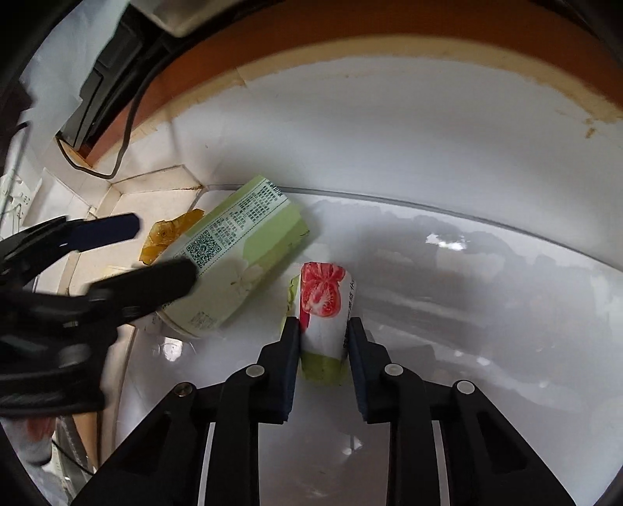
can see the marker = 0
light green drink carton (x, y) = [233, 265]
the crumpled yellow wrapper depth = 202 millimetres
